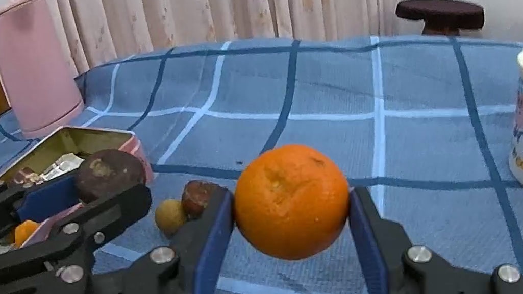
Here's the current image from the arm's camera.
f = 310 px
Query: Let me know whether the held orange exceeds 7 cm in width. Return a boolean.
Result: False
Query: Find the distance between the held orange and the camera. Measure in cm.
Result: 10.4 cm.
